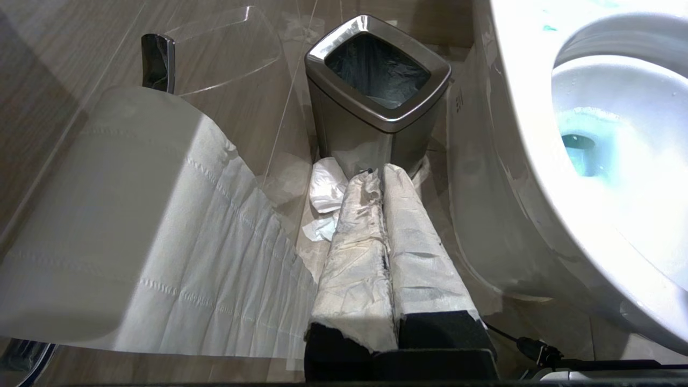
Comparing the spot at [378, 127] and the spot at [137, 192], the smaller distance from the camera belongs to the spot at [137, 192].
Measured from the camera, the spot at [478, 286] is 71.6 centimeters away.
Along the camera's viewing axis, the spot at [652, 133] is 51.4 centimeters out.
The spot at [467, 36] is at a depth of 95.8 centimeters.
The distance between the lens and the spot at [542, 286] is 48.8 centimeters.
